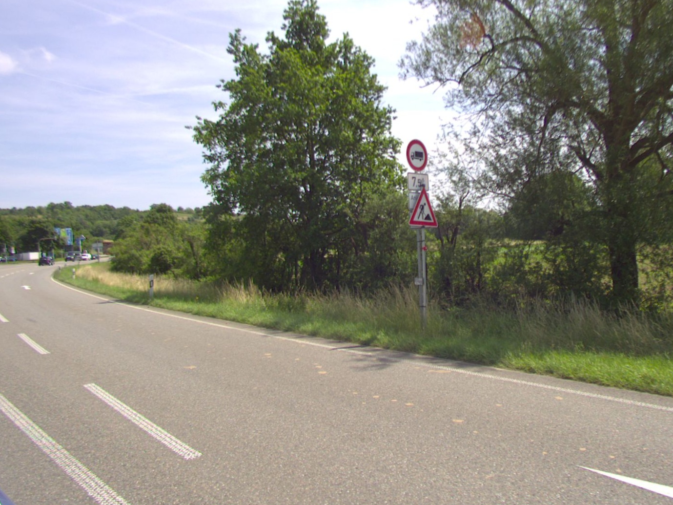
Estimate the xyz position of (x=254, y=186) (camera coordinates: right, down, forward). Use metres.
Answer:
(-3.26, -2.58, 20.16)

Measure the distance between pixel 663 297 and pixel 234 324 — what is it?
39.2 feet

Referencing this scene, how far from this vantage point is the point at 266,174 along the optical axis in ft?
64.4

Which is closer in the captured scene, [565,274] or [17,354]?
[17,354]

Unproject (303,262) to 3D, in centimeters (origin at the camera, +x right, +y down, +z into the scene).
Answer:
(-160, 49, 2441)

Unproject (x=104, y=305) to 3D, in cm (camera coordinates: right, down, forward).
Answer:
(-848, 188, 1875)

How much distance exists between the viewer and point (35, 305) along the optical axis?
18.9m

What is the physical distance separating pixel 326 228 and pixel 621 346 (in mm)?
14778

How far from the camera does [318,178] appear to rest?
20.1 m

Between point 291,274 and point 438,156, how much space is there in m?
10.2

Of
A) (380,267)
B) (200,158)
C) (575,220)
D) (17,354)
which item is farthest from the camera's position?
(200,158)

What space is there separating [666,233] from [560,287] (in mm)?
3518

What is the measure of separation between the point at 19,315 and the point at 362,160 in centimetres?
1388

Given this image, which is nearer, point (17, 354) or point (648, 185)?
point (17, 354)

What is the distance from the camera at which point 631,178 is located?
12.4 metres

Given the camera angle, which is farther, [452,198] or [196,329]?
[452,198]

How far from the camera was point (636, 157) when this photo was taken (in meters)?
13.7

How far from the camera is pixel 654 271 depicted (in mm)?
11887

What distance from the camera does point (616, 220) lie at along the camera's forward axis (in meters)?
13.9

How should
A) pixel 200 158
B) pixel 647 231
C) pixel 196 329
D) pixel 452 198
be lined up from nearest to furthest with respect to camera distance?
1. pixel 196 329
2. pixel 647 231
3. pixel 452 198
4. pixel 200 158

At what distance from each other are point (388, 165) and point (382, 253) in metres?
6.22

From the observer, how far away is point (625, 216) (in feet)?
41.4

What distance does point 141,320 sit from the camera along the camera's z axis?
13.4 meters
